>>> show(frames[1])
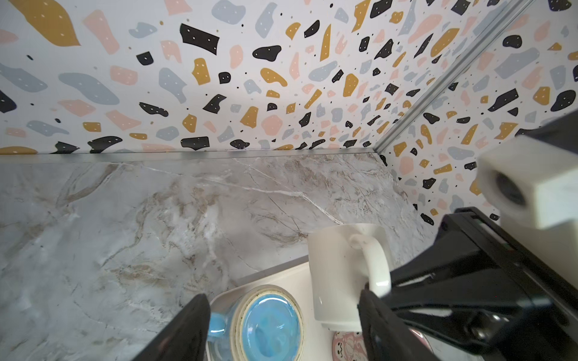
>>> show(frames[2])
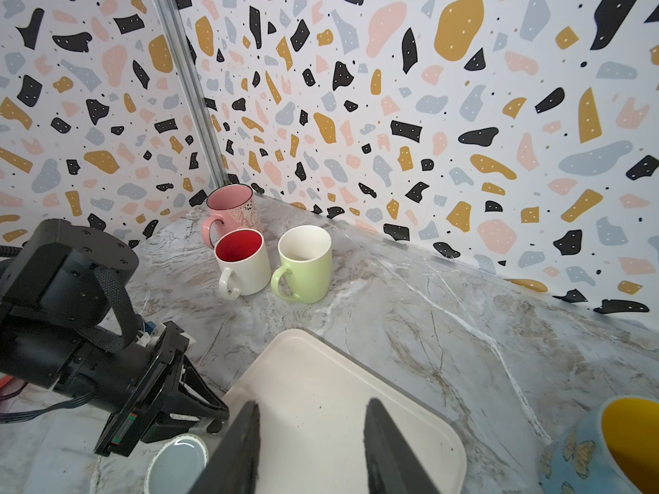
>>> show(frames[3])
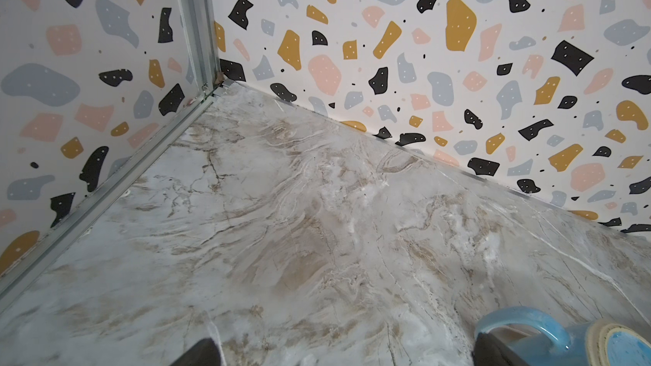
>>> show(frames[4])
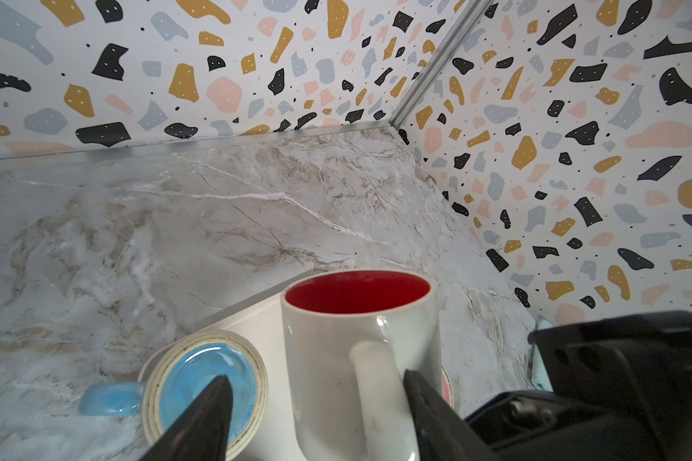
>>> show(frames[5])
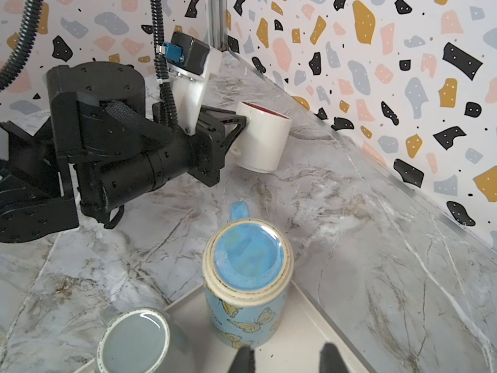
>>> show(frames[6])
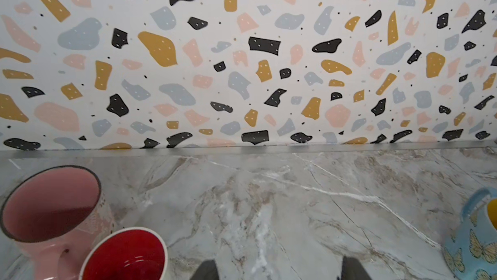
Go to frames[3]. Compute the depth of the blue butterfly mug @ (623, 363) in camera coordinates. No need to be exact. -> 20 cm
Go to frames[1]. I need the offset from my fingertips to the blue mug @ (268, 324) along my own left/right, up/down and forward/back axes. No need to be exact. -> Left 2 cm, down 13 cm, forward 7 cm
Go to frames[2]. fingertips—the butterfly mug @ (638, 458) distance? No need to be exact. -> 36 cm
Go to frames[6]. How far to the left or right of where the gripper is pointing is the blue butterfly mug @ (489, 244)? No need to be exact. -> Right 28 cm
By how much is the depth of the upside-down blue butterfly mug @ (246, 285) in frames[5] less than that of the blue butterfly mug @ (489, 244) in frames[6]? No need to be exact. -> 9 cm
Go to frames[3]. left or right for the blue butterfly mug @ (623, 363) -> Right
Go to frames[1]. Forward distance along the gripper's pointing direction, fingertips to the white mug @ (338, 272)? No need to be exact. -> 6 cm
